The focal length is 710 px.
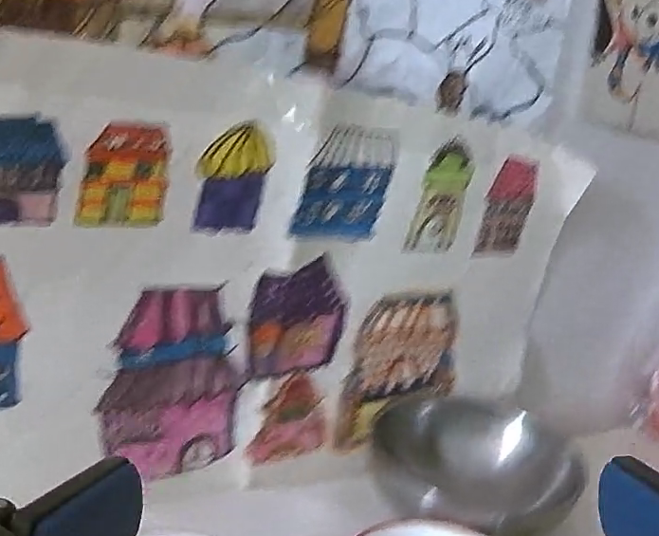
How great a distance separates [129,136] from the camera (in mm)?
312

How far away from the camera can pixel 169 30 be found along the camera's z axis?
1.002ft

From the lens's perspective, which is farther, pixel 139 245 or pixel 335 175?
pixel 335 175

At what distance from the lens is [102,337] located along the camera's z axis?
336 mm

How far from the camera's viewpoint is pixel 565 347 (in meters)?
0.497

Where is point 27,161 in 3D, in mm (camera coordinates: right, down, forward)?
(-134, -48, 293)

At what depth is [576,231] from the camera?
46.4 cm

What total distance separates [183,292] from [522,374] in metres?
0.257

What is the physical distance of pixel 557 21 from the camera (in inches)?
15.79

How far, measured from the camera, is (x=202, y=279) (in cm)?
34.9

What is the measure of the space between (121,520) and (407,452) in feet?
0.914

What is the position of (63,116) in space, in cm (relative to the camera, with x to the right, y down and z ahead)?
(-11.8, -6.8, 29.5)

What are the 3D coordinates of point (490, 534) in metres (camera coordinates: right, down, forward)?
(0.079, 0.133, 0.330)

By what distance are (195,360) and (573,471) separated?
21.8cm

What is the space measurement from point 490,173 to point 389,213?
0.072 m

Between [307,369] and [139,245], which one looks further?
[307,369]

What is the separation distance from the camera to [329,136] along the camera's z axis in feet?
1.168

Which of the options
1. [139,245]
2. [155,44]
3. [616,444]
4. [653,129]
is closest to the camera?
[155,44]

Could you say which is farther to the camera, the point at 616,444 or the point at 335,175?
the point at 616,444

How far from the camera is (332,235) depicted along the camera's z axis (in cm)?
37.7

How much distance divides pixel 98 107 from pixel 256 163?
3.26 inches

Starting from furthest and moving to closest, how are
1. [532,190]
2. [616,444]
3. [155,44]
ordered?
1. [616,444]
2. [532,190]
3. [155,44]

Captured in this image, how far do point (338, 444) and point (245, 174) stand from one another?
17.5 cm
